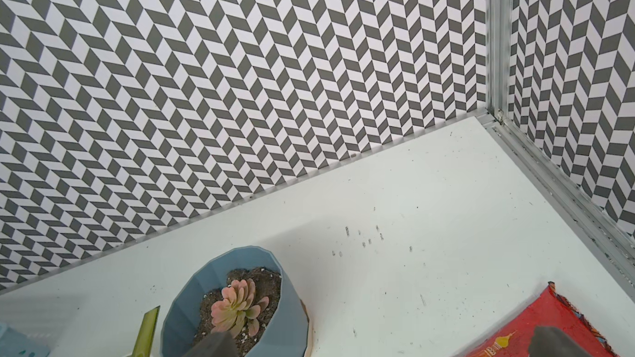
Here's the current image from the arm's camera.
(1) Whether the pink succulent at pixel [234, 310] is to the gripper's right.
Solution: no
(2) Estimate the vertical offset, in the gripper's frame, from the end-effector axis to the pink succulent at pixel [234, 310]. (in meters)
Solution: The gripper should go 0.185 meters down.
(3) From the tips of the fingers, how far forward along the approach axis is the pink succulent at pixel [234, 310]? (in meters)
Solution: Roughly 0.159 meters ahead of the tips.
